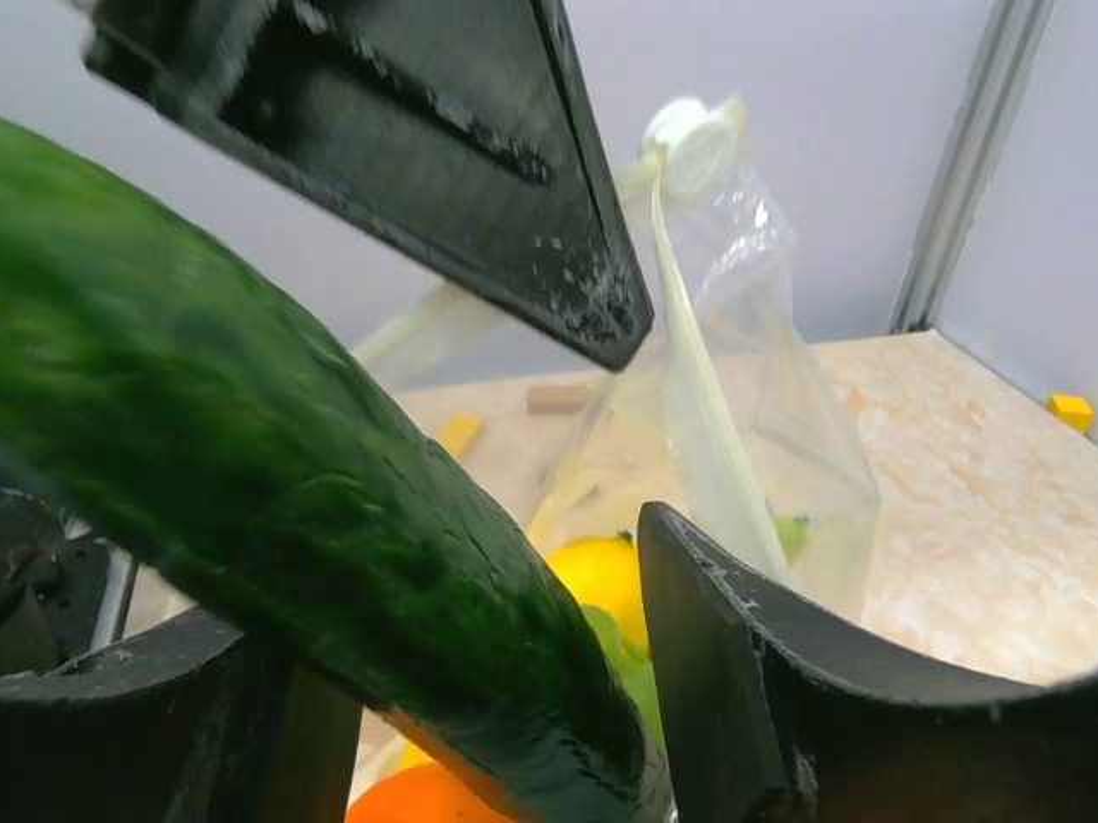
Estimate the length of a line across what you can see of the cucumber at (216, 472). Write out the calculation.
True span ≈ 2.8 cm
Edge pixels: (153, 564), (320, 323)
Apparent span = √((320 − 153)² + (564 − 323)²) = 293 px
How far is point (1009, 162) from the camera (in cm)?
65.8
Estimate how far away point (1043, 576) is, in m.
0.463
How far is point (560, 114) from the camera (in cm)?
12.4
